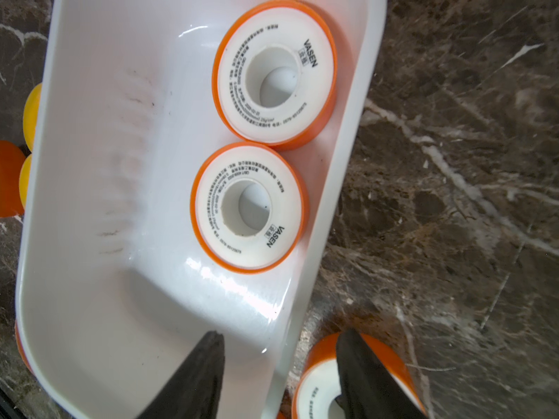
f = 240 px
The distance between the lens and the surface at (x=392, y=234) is 141 mm.
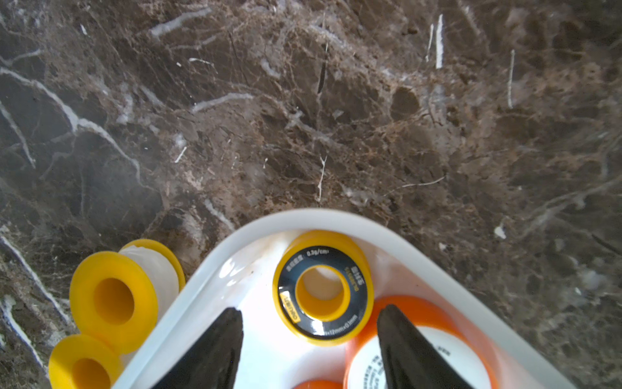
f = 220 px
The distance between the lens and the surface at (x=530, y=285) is 122 mm.
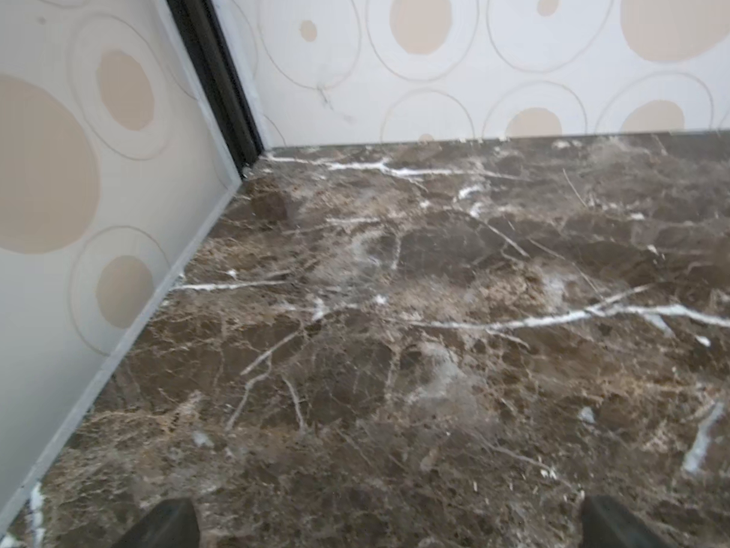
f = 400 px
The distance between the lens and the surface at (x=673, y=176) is 314 mm.
